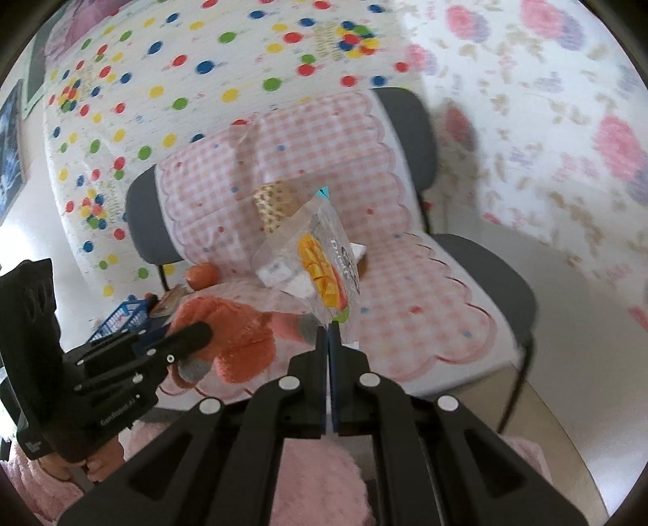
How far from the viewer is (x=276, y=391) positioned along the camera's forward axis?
0.236ft

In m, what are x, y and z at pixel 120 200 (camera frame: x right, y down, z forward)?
(-0.652, -0.235, 0.580)

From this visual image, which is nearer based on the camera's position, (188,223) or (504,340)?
(504,340)

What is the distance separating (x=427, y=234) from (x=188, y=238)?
21.78 inches

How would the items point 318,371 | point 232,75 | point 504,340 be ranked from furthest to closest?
point 232,75 > point 504,340 > point 318,371

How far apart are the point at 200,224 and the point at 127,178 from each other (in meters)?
0.369

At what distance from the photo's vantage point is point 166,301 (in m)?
0.497

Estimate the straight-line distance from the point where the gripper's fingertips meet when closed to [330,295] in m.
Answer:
0.025

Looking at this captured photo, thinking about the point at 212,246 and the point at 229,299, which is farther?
the point at 212,246

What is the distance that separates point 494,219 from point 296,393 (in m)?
0.707

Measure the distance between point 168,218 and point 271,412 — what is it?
0.622 metres

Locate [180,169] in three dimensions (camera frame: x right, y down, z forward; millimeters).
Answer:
(-348, -253, 499)

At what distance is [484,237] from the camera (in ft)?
2.052

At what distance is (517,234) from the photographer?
483 mm

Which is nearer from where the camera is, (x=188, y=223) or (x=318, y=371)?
(x=318, y=371)

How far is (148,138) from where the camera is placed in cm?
52.2

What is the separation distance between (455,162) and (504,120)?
26.1 cm

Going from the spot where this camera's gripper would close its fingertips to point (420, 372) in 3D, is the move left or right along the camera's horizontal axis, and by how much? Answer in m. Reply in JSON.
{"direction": "right", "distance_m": 0.100}

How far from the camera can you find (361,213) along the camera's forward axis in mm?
525

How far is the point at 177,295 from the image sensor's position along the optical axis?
529 millimetres

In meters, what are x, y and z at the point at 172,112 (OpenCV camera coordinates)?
(-0.432, -0.460, 0.505)

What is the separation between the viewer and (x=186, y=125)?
538mm

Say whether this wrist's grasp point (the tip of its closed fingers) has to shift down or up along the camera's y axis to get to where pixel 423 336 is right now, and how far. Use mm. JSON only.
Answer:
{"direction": "down", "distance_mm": 38}

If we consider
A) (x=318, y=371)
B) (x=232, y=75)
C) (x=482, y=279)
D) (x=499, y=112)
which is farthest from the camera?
(x=232, y=75)

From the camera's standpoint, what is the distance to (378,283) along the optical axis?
1.288 ft

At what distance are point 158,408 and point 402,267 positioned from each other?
447 mm

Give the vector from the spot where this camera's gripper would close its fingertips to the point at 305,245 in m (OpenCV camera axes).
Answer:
(-0.011, -0.052, 0.007)
